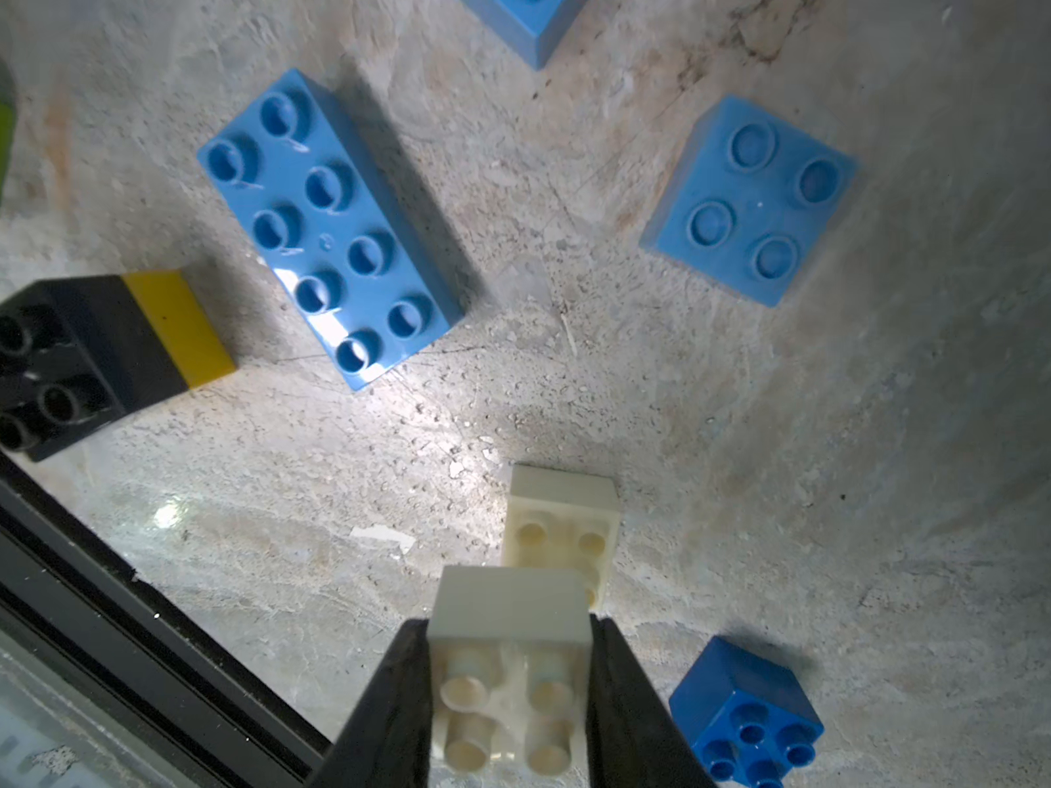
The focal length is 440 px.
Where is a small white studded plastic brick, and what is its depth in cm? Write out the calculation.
Position in the image: (510, 625)
Opposite edges: (431, 667), (589, 674)
Size in pixels = √((589 − 431)² + (674 − 667)²) = 158 px
Real size ≈ 2.8 cm
Depth = focal length × real size / size in pixels = 440 × 2.8 / 158 = 7.8 cm
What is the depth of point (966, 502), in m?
0.14
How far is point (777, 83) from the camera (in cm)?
10.5
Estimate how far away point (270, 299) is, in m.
0.13
